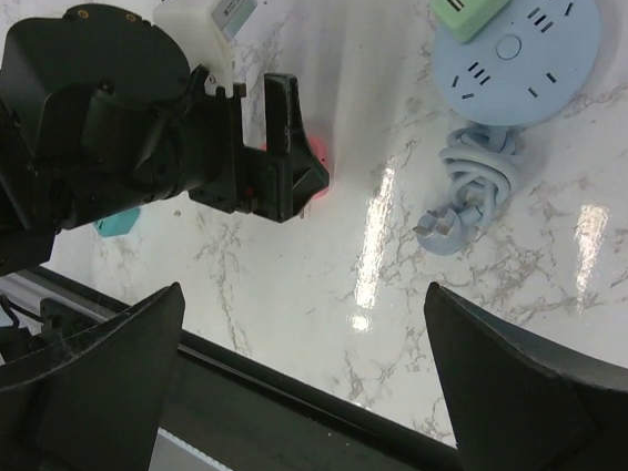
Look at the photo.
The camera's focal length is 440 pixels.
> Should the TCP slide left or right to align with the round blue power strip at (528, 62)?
Right.
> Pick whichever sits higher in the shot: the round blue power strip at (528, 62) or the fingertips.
In the shot, the round blue power strip at (528, 62) appears higher than the fingertips.
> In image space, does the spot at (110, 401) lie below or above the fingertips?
The spot at (110, 401) appears below the fingertips in the camera image.
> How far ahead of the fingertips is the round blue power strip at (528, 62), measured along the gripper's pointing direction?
0.18 m from the fingertips.
